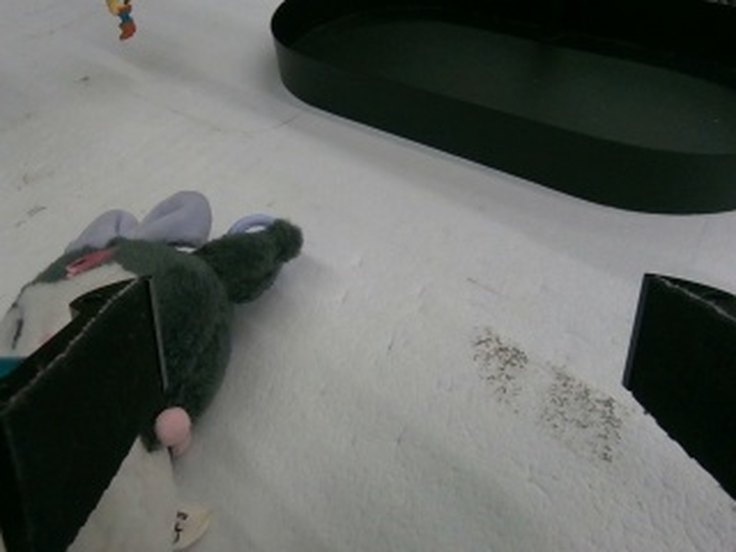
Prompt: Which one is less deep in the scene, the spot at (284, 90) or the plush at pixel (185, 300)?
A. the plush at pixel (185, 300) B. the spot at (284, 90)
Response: A

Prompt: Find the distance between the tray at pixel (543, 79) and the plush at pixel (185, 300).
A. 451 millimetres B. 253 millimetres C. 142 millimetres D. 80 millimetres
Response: B

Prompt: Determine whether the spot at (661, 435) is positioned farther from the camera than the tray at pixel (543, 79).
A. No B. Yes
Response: A

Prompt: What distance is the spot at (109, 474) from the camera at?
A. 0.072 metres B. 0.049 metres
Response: A

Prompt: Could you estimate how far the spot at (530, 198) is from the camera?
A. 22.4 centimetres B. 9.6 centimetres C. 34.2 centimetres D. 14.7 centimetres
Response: A

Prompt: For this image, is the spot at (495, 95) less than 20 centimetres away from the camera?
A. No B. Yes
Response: A

